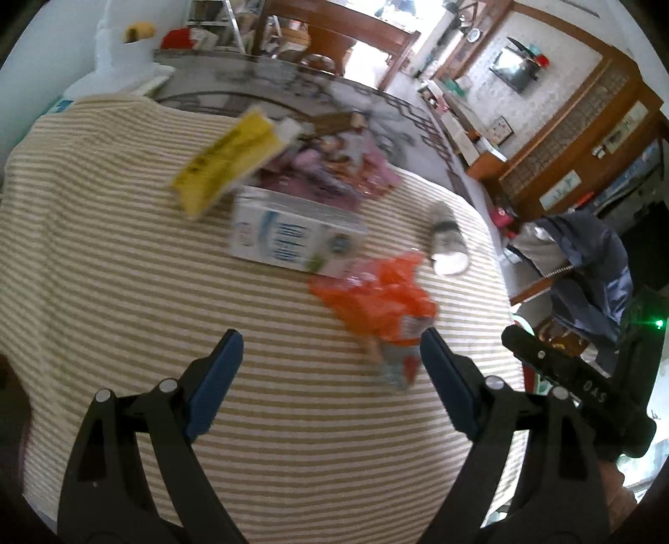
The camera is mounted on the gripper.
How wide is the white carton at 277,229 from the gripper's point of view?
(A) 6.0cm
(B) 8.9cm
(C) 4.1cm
(A)
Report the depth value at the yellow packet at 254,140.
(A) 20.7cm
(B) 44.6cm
(A)
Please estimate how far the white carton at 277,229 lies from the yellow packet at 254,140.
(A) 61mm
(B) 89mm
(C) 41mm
(B)
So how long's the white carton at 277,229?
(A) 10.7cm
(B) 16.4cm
(A)
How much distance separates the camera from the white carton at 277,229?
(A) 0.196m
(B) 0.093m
(A)
